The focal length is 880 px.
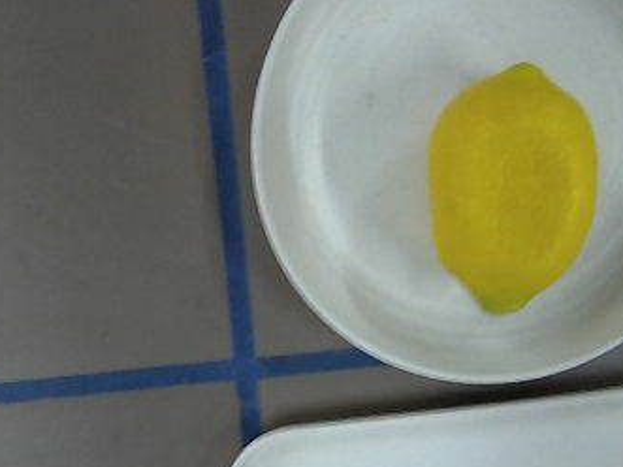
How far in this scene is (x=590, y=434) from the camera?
15.97 inches

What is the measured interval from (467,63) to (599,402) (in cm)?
16.2

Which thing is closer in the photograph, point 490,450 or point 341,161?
point 341,161

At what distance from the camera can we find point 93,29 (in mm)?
364

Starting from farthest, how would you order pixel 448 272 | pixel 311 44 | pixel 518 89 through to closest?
pixel 448 272, pixel 311 44, pixel 518 89

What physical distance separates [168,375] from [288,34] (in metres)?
0.155

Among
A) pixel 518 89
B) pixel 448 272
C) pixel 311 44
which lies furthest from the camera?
pixel 448 272

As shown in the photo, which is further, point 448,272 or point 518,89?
point 448,272

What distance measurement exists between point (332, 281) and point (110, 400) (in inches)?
4.47

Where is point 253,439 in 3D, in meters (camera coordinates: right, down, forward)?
(-0.026, 0.094, 0.393)

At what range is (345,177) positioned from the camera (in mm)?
379

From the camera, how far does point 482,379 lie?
14.69 inches

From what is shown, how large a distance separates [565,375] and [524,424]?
2.9 cm

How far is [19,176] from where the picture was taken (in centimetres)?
36.8

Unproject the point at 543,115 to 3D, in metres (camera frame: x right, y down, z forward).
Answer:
(0.083, -0.042, 0.333)

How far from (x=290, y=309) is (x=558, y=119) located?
0.442 feet

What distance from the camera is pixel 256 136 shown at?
348mm

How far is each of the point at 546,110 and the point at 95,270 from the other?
0.194m

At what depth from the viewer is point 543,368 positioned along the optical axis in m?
0.379

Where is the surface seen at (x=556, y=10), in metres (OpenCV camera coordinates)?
(0.099, -0.091, 0.379)

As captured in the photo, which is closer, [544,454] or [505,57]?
[505,57]

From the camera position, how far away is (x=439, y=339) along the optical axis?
1.256ft

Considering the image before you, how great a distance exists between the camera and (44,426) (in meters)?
0.382
